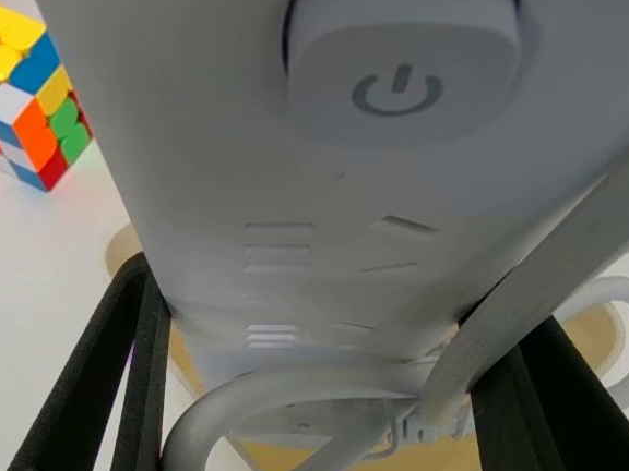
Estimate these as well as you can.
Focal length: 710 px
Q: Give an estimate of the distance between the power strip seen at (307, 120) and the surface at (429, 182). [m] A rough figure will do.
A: Approx. 0.02 metres
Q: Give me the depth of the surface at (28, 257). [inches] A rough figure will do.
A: Approx. 13 inches
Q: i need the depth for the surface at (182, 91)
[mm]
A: Approx. 67 millimetres
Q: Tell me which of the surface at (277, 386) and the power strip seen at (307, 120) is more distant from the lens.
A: The surface at (277, 386)
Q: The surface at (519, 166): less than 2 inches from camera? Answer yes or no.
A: No
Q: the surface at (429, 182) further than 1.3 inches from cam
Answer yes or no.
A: Yes
